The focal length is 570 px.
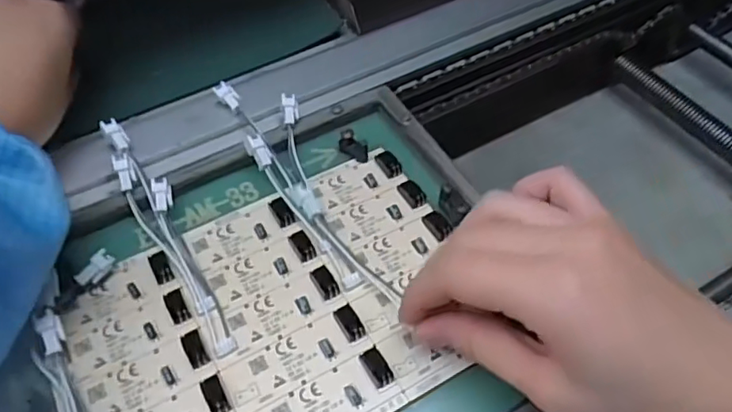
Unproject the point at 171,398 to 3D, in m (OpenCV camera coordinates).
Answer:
(-0.083, 0.082, 0.246)

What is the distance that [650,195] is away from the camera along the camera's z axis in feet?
1.458

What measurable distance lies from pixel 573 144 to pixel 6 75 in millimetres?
394

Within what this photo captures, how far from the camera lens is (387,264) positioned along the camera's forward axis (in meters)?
0.284

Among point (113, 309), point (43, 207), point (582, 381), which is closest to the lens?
point (582, 381)

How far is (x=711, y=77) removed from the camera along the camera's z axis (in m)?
0.504

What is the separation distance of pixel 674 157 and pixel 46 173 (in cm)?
43.6

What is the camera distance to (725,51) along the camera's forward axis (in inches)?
18.62

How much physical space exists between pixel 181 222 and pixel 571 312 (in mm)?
198

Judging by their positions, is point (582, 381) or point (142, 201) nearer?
point (582, 381)

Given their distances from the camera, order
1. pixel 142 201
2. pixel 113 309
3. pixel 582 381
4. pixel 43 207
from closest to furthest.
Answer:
pixel 582 381 → pixel 43 207 → pixel 113 309 → pixel 142 201

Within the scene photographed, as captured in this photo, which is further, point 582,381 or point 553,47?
point 553,47

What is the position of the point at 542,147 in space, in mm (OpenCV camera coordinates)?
(143, -47, 467)

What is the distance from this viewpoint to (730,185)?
435 millimetres

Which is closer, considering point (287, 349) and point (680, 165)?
point (287, 349)

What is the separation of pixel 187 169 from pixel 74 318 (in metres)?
0.093

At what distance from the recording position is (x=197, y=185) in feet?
1.025

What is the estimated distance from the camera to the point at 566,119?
0.484 meters

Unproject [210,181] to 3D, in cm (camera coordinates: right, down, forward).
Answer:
(-8.5, -1.4, 31.5)

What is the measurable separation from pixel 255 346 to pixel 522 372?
0.118 metres

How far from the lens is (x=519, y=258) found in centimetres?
19.7

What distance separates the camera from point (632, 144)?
46.7cm

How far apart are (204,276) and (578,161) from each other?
1.033 ft
